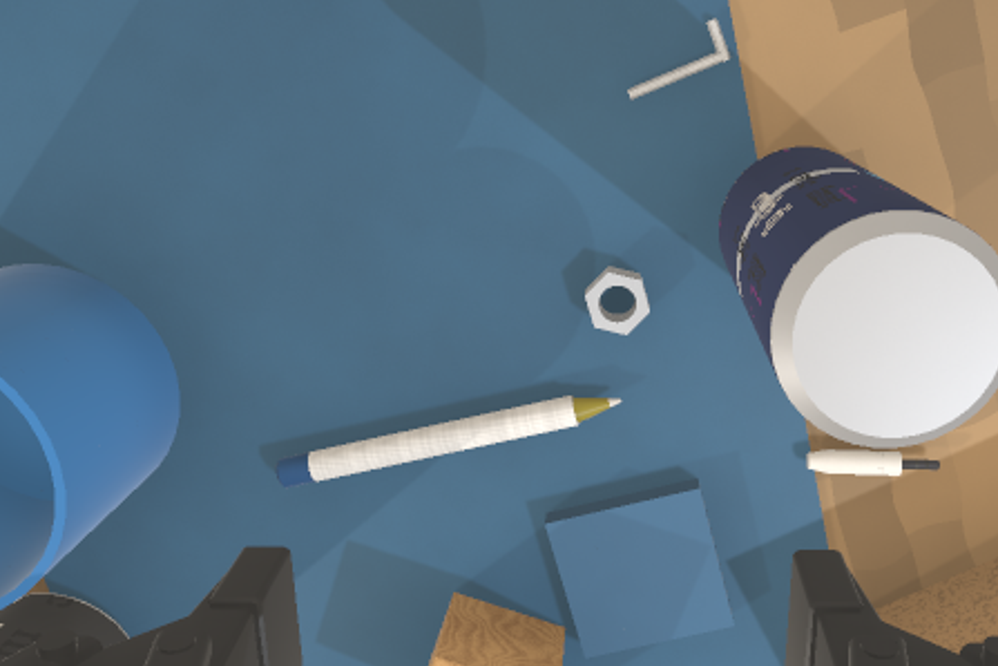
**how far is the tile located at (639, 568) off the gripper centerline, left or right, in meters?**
right 0.021 m

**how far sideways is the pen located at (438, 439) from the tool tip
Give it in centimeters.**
left 4.9 cm

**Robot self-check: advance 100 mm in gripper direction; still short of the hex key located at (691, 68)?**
yes

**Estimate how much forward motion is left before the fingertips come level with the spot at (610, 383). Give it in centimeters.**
about 20.7 cm

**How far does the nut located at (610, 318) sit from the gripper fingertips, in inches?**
about 8.0 in

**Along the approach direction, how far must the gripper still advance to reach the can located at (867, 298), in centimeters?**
about 7.5 cm

